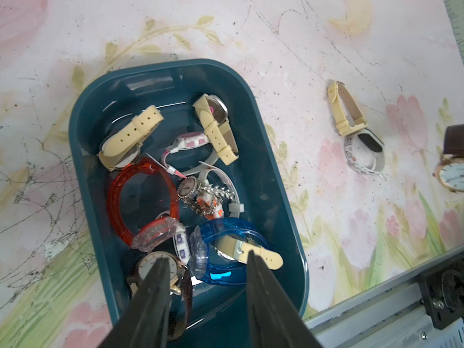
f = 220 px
[request] Relative to the gripper, is the dark teal tray near (170, 83) positioned on the left or the right in this image?
[reply] Left
[request] with the dark teal tray near (170, 83) as reference, is the cream-strapped watch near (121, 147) up or down in the image
[reply] Down
[request] Left or right: which lateral move takes the gripper away from the cream-strapped watch?
[reply] Right
